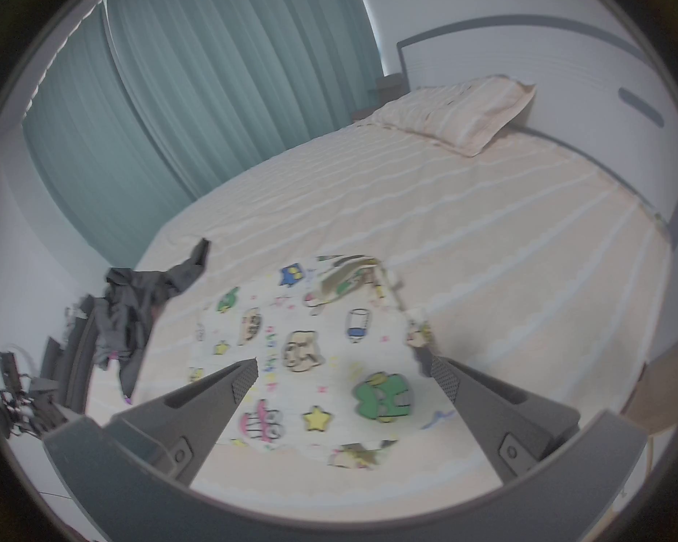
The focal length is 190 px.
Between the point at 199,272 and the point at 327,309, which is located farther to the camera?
the point at 199,272

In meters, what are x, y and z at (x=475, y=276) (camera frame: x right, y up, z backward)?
(0.166, -0.007, -0.198)

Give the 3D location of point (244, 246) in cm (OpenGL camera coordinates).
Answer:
(-21.8, 5.7, -40.4)

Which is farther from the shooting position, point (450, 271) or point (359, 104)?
point (359, 104)

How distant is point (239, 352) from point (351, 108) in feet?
5.70

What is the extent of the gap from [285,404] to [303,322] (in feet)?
0.28

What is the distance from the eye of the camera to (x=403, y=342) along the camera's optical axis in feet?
0.54

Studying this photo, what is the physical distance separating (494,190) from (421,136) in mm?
391

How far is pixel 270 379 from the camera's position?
6.47 inches

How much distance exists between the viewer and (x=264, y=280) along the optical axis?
0.28 metres

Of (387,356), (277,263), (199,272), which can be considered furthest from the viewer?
(199,272)

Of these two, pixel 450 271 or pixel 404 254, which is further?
pixel 404 254

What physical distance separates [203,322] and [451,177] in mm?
537

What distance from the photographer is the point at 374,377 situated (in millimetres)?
151

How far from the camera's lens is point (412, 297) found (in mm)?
210

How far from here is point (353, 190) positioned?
40.3cm

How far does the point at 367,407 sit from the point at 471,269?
0.641 feet

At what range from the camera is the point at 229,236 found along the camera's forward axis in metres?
0.47

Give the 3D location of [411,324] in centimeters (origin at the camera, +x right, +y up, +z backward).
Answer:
(7.2, -5.3, -17.7)

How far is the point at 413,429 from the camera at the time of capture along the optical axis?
120 millimetres

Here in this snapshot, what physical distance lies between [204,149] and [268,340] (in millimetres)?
1618

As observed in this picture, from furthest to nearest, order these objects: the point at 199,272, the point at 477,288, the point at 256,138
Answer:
the point at 256,138
the point at 199,272
the point at 477,288

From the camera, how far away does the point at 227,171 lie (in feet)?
4.10
